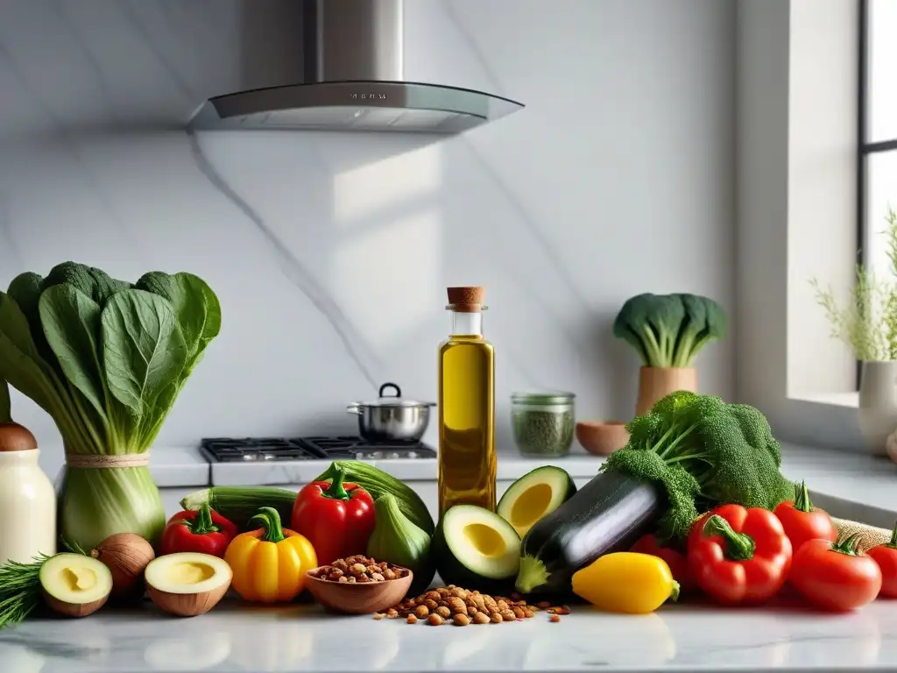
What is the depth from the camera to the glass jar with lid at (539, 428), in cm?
310.2
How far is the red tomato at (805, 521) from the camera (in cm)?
128.9
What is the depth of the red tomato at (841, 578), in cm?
118.0
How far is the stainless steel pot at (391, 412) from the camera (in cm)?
292.4
